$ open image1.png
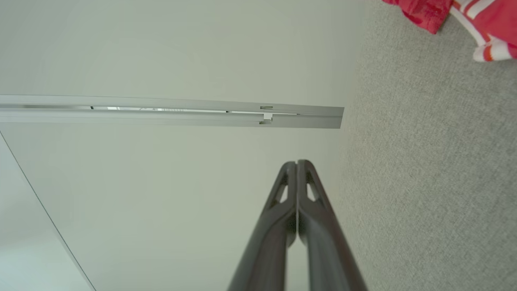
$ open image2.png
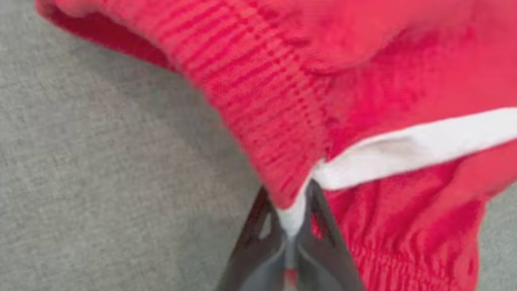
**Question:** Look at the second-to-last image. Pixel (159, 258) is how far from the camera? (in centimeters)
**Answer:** Roughly 116.0 centimeters

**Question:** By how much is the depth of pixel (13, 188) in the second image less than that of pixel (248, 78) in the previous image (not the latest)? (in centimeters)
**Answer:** 57.0 centimeters

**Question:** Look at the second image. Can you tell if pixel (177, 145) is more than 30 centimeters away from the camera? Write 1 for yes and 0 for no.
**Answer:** 0

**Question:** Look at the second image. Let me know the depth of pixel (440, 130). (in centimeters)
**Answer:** Roughly 14.6 centimeters

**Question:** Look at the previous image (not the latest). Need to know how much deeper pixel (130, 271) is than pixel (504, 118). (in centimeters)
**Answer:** Roughly 109.8 centimeters

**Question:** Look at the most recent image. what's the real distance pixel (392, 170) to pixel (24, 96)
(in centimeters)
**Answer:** Roughly 13.6 centimeters

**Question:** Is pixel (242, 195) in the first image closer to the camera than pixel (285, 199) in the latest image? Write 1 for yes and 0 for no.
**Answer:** 0

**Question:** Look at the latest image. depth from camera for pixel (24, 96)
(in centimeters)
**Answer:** Roughly 14.0 centimeters

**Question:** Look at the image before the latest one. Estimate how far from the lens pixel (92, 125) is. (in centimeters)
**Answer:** Roughly 80.8 centimeters

